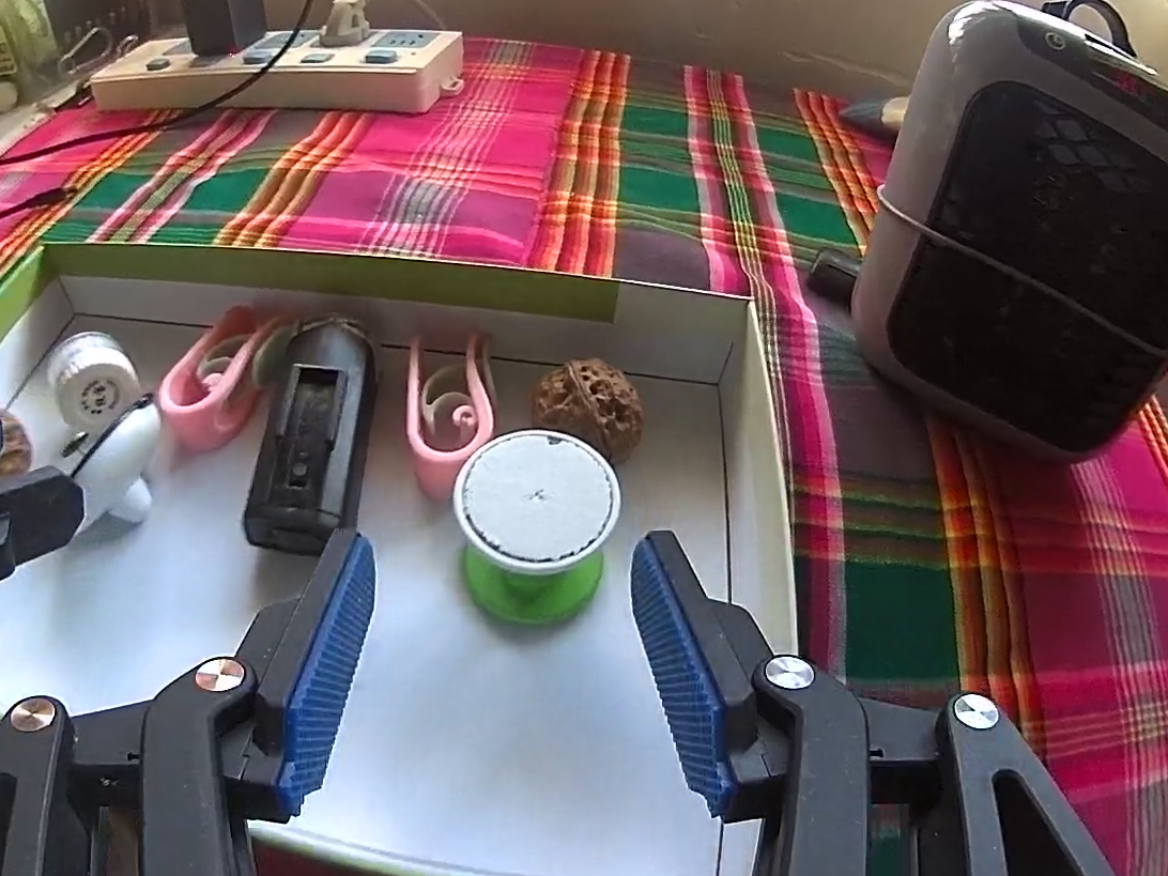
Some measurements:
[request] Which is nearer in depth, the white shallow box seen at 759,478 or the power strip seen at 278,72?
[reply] white shallow box
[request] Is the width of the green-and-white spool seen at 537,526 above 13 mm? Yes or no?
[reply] Yes.
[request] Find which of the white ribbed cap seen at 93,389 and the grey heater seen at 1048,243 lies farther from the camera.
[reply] white ribbed cap
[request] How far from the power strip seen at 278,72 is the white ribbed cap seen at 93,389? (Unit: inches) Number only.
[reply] 9.5
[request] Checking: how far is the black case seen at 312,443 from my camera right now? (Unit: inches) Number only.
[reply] 6.1
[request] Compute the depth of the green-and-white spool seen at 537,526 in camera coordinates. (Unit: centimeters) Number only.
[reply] 12.7
